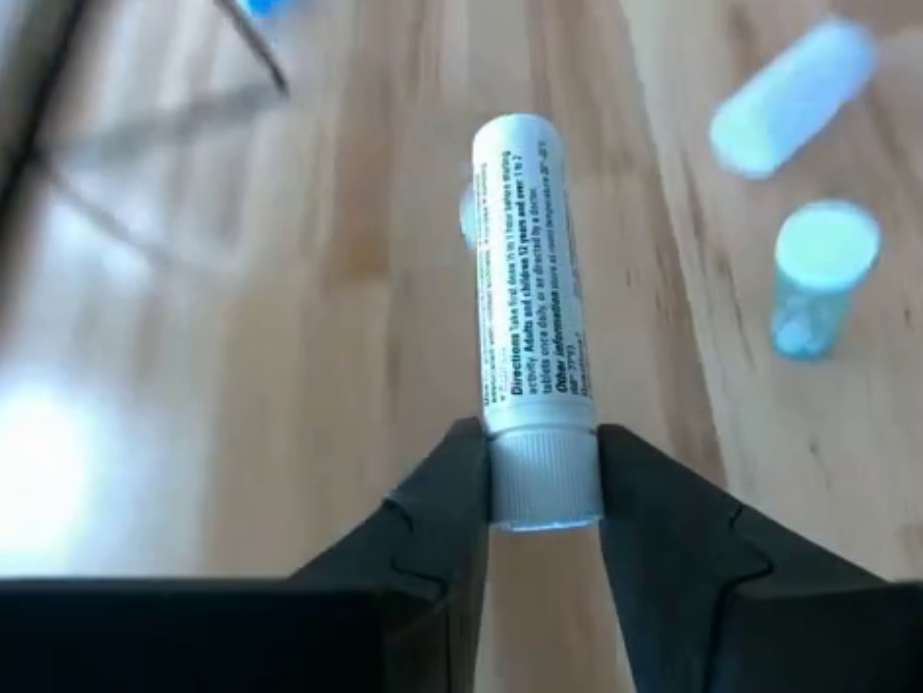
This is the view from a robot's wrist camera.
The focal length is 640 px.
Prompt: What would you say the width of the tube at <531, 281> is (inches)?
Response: 0.7 in

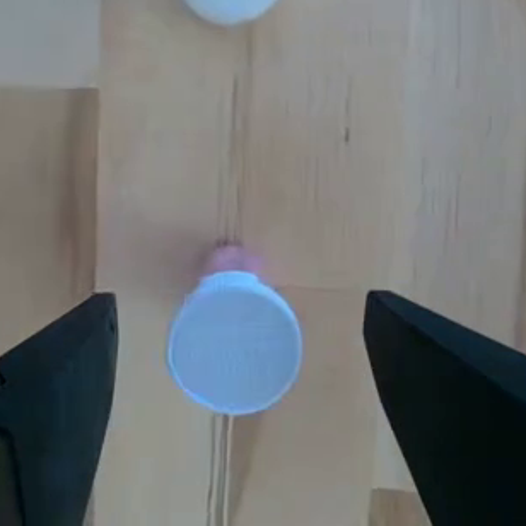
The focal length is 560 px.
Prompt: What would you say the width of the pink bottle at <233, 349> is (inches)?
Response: 1.0 in

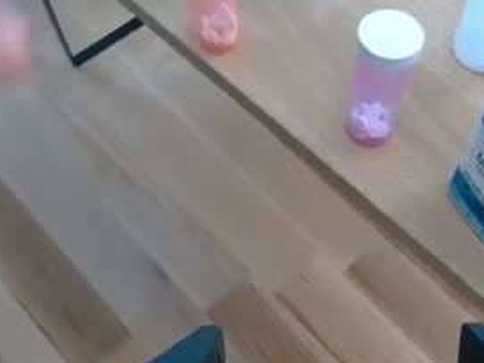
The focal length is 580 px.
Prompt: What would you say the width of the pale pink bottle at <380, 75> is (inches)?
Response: 1.0 in

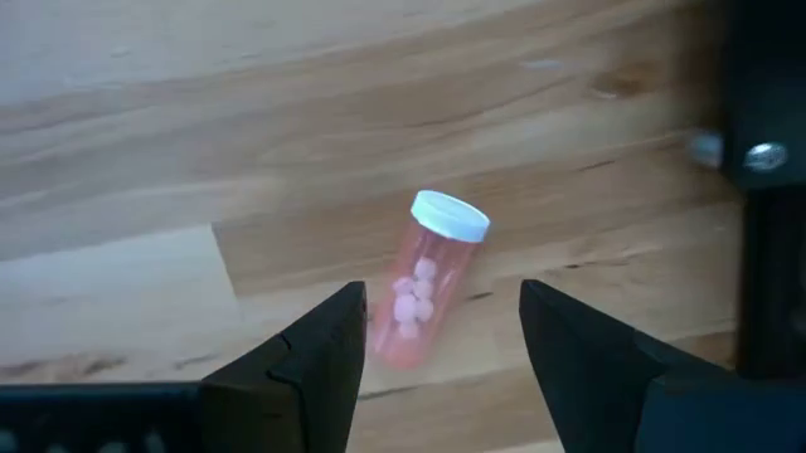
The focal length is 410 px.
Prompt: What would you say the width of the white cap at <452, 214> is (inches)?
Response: 0.6 in

